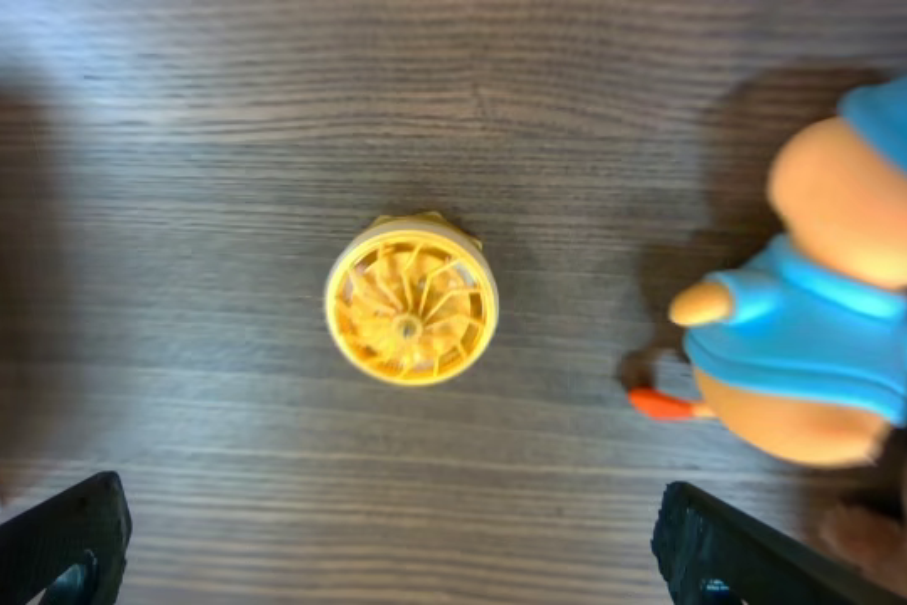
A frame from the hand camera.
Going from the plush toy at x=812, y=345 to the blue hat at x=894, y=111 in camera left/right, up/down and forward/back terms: 0.7 cm right, 5.4 cm up and 1.4 cm back.
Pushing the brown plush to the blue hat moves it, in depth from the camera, closer
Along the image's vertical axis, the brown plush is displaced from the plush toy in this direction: down.
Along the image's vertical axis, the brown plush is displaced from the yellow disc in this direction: down.
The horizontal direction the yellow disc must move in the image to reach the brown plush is right.
